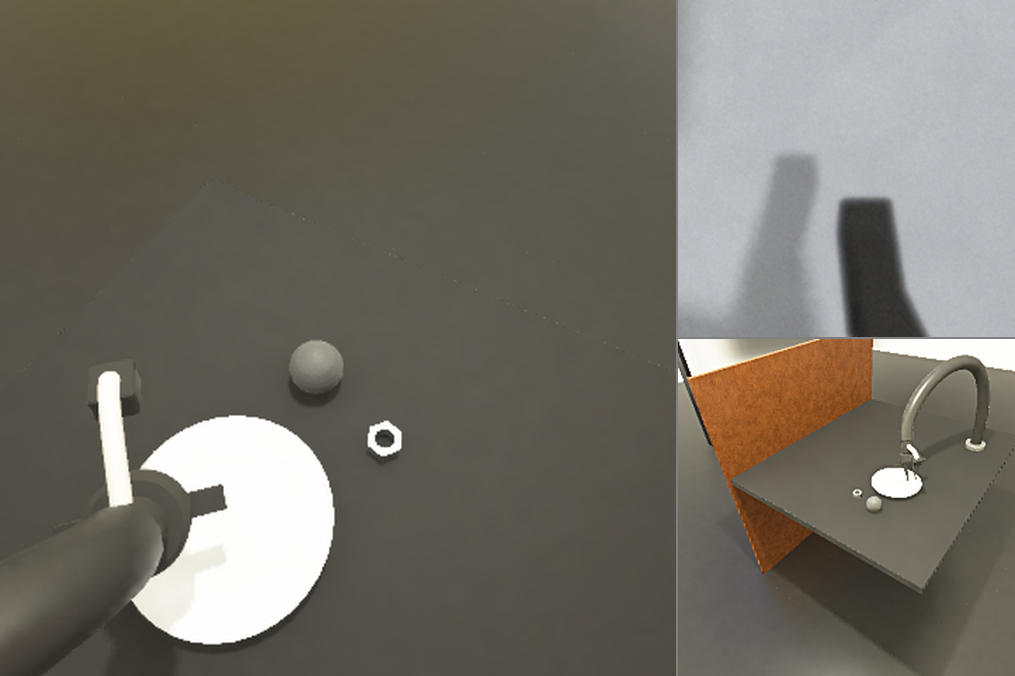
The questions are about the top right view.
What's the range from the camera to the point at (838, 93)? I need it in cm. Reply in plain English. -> The point at (838, 93) appears at a camera distance of 15.5 centimetres.
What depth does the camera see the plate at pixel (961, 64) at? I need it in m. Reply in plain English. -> Relative to the camera, the plate at pixel (961, 64) sits at a depth of 0.154 metres.
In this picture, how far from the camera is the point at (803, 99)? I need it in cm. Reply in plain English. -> Looking through the camera, the point at (803, 99) is about 15.5 centimetres away.
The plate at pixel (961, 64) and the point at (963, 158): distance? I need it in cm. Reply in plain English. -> The Euclidean distance from the plate at pixel (961, 64) to the point at (963, 158) measures 1.5 centimetres.
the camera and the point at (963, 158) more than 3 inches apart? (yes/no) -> Yes
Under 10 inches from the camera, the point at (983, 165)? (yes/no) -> Yes
